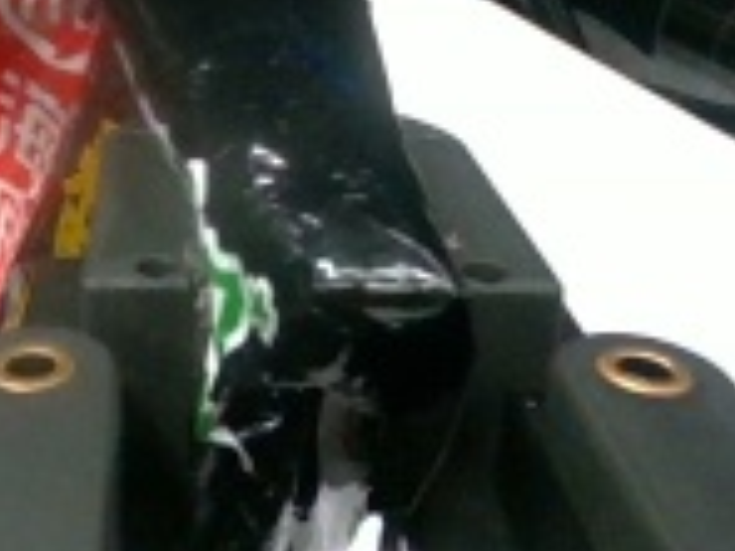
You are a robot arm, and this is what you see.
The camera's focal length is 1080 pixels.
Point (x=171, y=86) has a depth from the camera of 3.6 in.
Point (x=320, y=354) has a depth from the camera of 3.1 in.
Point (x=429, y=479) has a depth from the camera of 3.4 in.
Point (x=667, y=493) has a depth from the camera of 2.7 in.
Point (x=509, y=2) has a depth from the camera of 66.1 in.
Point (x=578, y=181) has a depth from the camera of 22.3 in.
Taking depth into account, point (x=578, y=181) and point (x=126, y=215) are 19.6 in apart.
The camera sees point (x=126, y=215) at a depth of 3.4 in.
